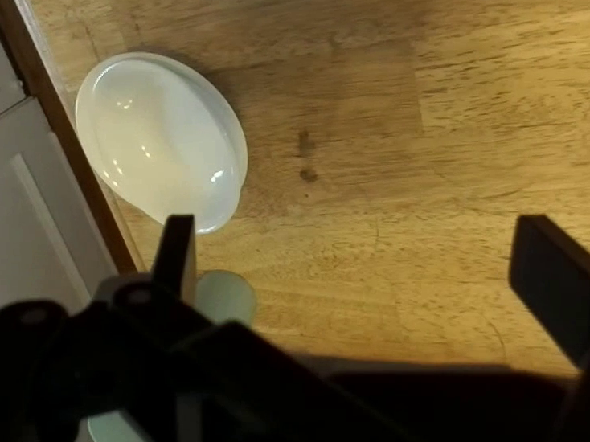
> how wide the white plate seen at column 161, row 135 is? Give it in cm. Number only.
13.4
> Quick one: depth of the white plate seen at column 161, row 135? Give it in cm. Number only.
44.9
